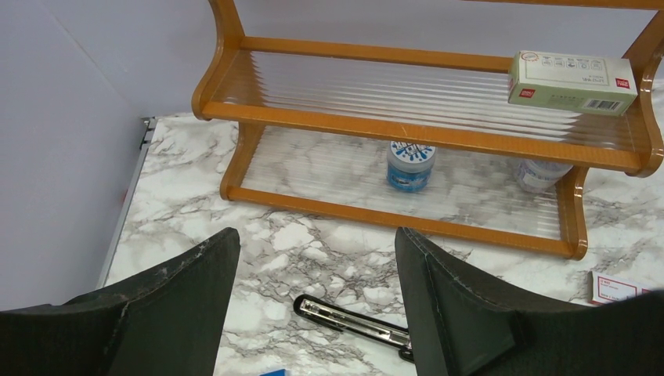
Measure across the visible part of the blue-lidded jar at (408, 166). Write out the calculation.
Actual span ≈ 5.8 cm
Endpoints: (387, 164), (431, 170)
Span in the image = √((431 − 387)² + (170 − 164)²) = 44 px
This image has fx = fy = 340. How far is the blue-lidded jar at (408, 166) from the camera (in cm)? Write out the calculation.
Depth = focal length × actual span / span in the image = 340 × 5.8 / 44 = 44.8 cm
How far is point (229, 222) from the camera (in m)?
0.508
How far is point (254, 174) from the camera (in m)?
0.545
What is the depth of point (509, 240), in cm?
43.5
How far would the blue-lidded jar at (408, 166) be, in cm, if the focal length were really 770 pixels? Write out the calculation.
Depth = focal length × actual span / span in the image = 770 × 5.8 / 44 = 101.5 cm
